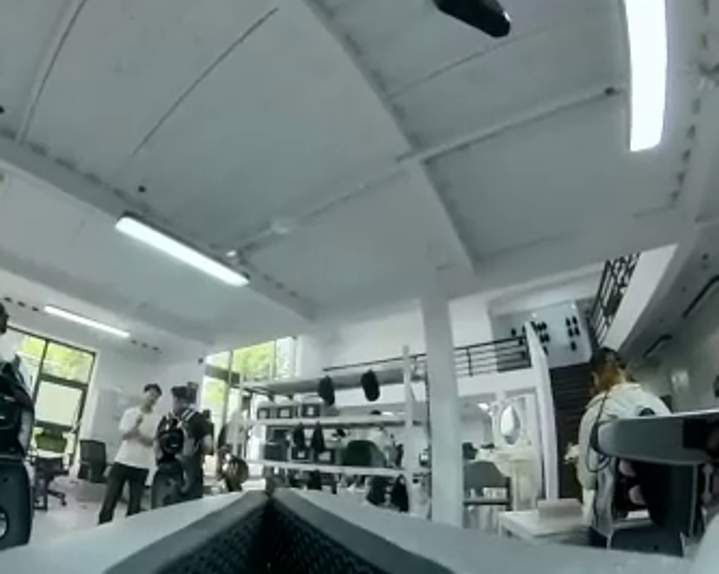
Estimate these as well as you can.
distance camera to the spot at 530,460 (centimetres) = 467
depth to the spot at 130,249 (centimetres) = 278
the spot at 489,197 camera depth (centimetres) = 261
the spot at 346,173 z distance from camera (centimetres) = 230
